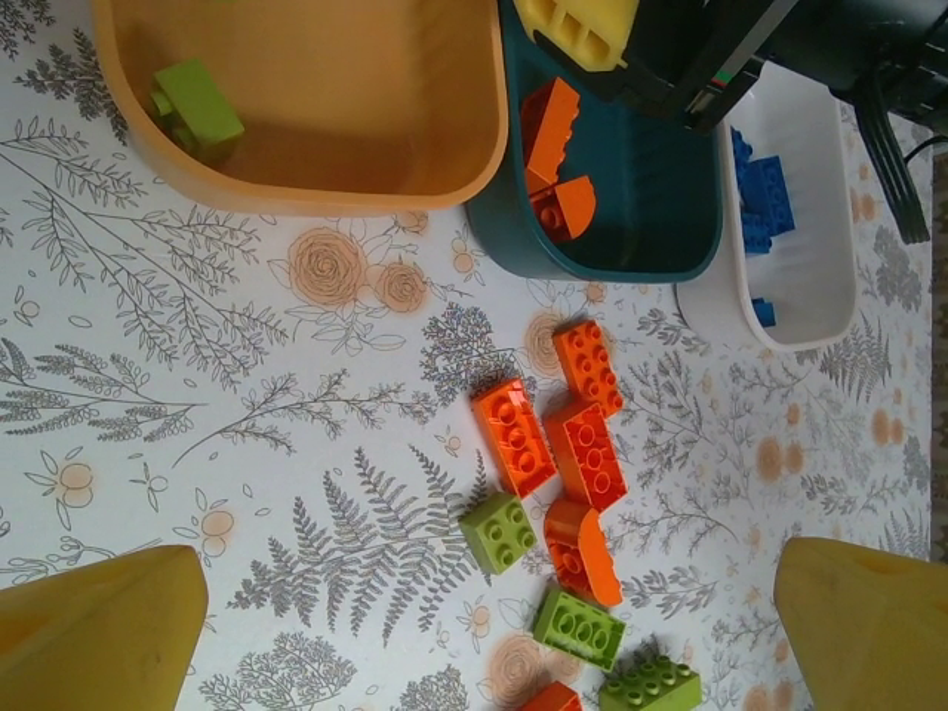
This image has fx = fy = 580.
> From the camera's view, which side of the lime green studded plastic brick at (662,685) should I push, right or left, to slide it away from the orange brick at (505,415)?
left
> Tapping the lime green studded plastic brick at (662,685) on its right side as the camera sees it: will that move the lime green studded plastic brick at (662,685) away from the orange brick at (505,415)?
no
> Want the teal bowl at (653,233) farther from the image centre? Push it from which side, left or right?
left
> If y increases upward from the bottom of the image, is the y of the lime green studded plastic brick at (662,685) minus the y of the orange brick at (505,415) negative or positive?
negative
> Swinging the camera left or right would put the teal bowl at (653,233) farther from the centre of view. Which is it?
left
